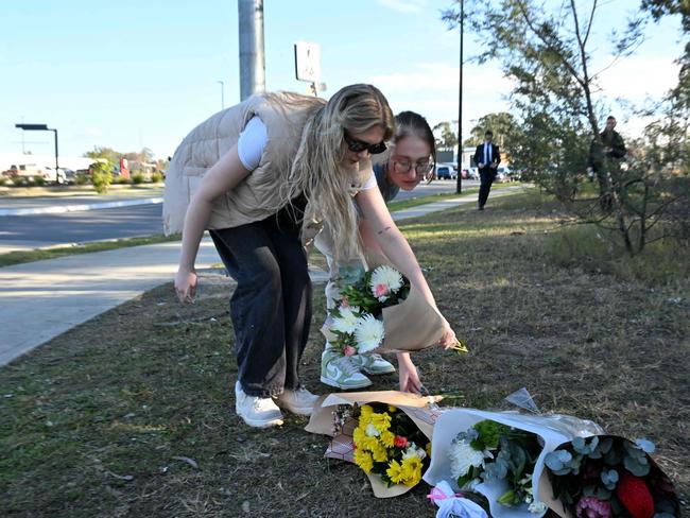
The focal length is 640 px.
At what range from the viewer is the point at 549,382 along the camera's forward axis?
3.00 meters

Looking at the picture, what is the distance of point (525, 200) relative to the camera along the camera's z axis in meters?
12.6

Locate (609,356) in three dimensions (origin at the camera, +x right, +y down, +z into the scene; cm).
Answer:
(138, 51, 332)

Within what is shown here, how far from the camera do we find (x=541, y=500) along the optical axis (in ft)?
5.62

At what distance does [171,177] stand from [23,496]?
1.40 meters

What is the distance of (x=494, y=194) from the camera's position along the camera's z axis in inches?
953

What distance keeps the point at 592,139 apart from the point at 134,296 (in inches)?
161

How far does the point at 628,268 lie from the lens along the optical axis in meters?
5.20

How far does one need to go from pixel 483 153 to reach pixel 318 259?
21.5 feet

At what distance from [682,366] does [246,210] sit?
225 cm

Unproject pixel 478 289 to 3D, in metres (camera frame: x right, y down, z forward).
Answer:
(1.04, 0.24, 4.95)

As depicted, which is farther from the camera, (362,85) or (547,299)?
(547,299)

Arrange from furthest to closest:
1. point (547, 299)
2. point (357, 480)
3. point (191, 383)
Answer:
point (547, 299) > point (191, 383) > point (357, 480)

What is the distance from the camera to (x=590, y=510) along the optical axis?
1.73m

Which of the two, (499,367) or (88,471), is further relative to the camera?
(499,367)

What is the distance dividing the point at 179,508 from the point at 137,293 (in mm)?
3542

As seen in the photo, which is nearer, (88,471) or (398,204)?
(88,471)

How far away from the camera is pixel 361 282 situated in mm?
2436

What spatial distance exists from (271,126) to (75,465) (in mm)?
1418

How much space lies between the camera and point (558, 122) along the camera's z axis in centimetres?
565

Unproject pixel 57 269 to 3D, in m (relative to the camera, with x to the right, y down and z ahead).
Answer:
(-3.01, 0.11, 6.67)

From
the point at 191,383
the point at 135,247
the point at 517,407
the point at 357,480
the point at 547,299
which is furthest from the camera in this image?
the point at 135,247

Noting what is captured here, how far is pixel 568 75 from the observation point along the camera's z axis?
5641 millimetres
